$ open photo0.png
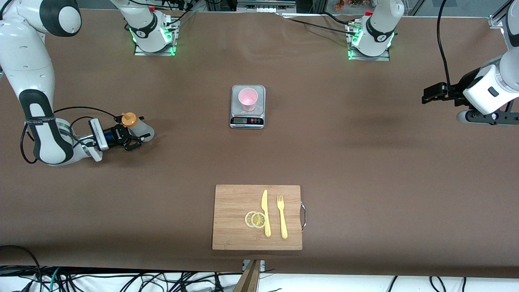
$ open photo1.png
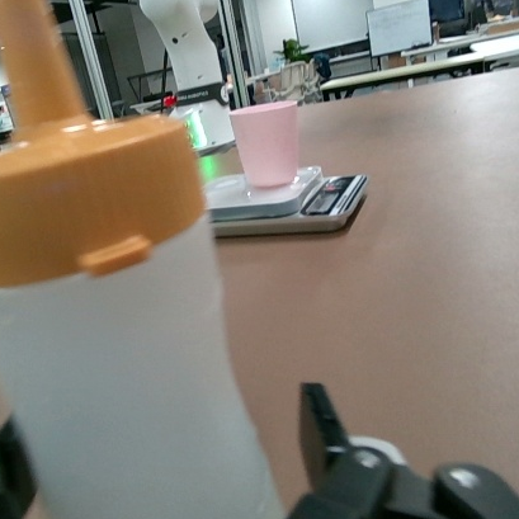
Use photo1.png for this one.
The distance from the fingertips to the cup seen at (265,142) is 38.1 centimeters.
